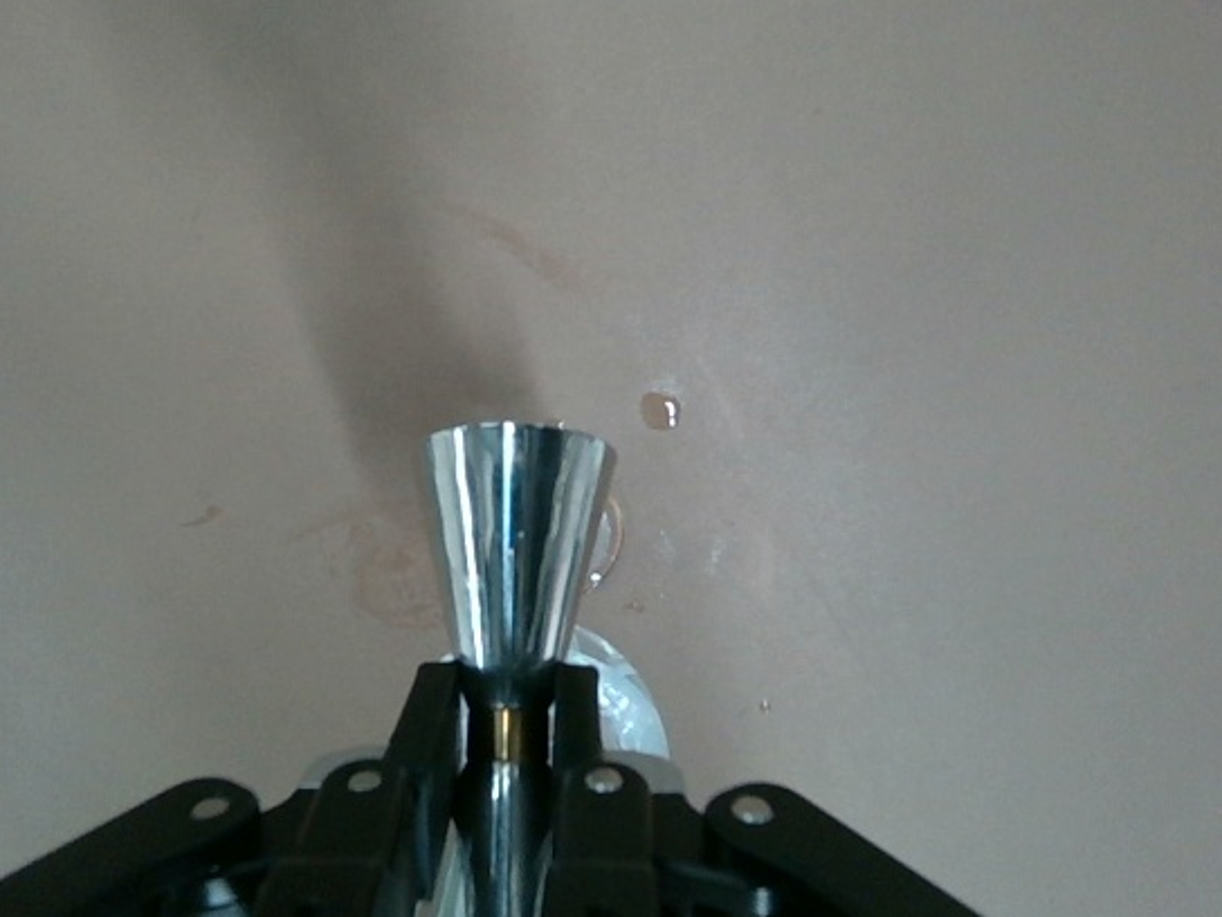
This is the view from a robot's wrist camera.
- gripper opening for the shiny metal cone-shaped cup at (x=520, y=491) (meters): 0.026
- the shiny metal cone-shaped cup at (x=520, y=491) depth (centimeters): 14.9
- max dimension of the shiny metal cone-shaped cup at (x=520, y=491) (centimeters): 4.6
